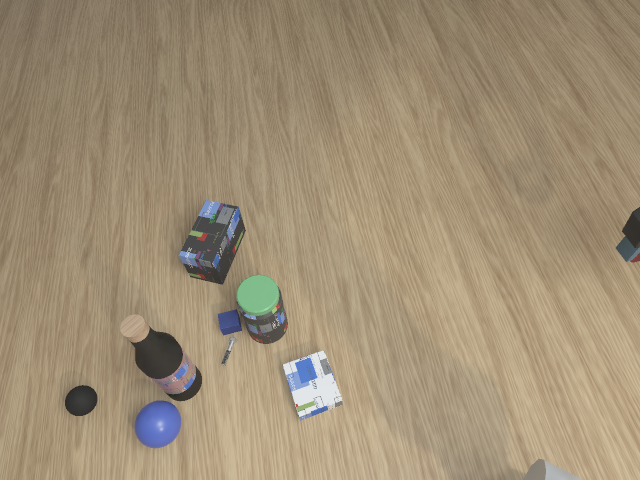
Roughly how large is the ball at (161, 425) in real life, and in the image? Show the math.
Physical size ≈ 6.3 cm
Edges: (138, 414), (177, 433)
Size in the image = √((177 − 138)² + (433 − 414)²) = 43 px
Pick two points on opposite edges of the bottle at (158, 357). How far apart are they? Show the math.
Physical size ≈ 5.7 cm
Edges: (144, 373), (175, 341)
Size in the image = √((175 − 144)² + (373 − 341)²) = 45 px
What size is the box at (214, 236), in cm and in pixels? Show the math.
Physical size ≈ 14.4 cm
Edges: (197, 278), (228, 205)
Size in the image = √((228 − 197)² + (278 − 205)²) = 79 px
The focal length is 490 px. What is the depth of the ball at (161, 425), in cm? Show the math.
Distance from the camera = focal length × physical size ÷ size in the image = 490 × 6.3 ÷ 43 = 71.8 cm
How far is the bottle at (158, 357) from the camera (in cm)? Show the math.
Distance from the camera = focal length × physical size ÷ size in the image = 490 × 5.7 ÷ 45 = 62.1 cm
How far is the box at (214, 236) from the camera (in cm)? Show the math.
Distance from the camera = focal length × physical size ÷ size in the image = 490 × 14.4 ÷ 79 = 89.3 cm
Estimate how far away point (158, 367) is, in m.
0.662
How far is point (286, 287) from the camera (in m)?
0.886
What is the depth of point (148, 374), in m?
0.674
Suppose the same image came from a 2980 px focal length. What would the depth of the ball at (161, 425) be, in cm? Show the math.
Distance from the camera = focal length × physical size ÷ size in the image = 2980 × 6.3 ÷ 43 = 436.6 cm
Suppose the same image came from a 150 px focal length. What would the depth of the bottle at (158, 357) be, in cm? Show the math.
Distance from the camera = focal length × physical size ÷ size in the image = 150 × 5.7 ÷ 45 = 19.0 cm
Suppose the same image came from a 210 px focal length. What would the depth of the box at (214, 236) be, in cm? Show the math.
Distance from the camera = focal length × physical size ÷ size in the image = 210 × 14.4 ÷ 79 = 38.3 cm
